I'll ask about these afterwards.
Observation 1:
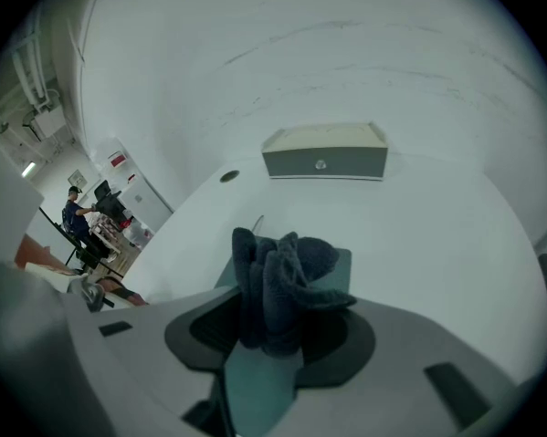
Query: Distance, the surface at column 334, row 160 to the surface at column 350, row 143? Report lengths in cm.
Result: 4.2 centimetres.
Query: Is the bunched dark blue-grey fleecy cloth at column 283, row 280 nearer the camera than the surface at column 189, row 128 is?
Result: Yes.
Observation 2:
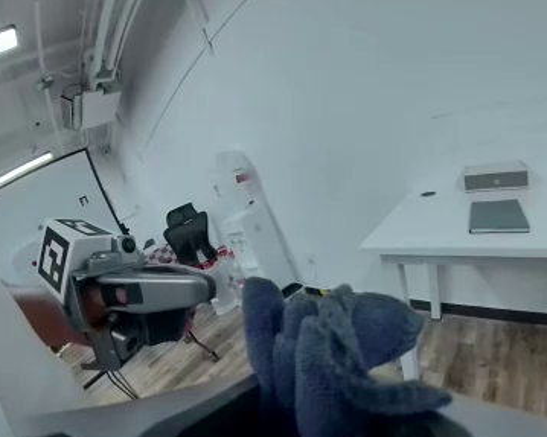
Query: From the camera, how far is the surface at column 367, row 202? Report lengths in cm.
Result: 117.3 centimetres.
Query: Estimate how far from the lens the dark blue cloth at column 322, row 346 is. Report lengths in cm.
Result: 7.6 centimetres.
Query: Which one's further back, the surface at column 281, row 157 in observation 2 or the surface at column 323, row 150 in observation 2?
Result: The surface at column 281, row 157 in observation 2.
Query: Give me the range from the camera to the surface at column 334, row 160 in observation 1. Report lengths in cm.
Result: 23.0 centimetres.
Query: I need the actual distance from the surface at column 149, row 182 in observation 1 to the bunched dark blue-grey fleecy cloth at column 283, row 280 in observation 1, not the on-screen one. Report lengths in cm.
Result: 147.5 centimetres.
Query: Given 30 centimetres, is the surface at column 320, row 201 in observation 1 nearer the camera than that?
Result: Yes.
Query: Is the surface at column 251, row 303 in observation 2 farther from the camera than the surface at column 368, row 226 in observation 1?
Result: No.
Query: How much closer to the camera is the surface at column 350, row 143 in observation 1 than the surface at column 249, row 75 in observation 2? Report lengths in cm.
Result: 121.2 centimetres.
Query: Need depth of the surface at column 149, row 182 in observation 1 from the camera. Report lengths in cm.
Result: 97.0 centimetres.
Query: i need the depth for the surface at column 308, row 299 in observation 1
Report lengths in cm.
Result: 7.9 centimetres.
